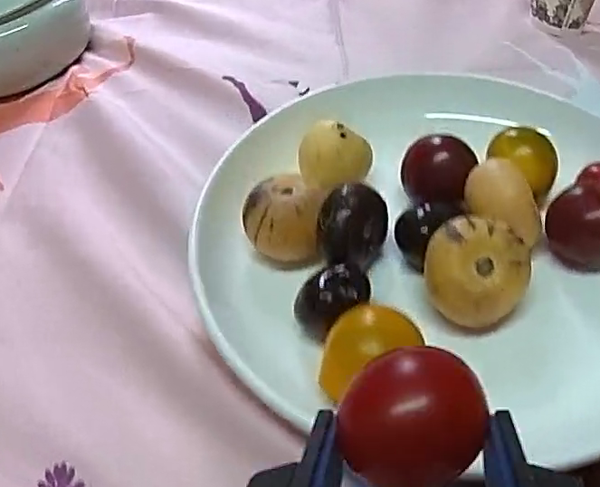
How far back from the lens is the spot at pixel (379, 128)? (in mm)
Maybe 326 mm.

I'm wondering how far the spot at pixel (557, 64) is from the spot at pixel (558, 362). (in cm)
It comes to 29.1 cm.

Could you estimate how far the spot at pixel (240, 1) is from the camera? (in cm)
I'd estimate 52.2 cm.

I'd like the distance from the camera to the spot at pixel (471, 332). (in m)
Depth: 0.232 m.

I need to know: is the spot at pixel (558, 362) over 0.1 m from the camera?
yes

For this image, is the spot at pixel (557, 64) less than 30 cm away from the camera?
no

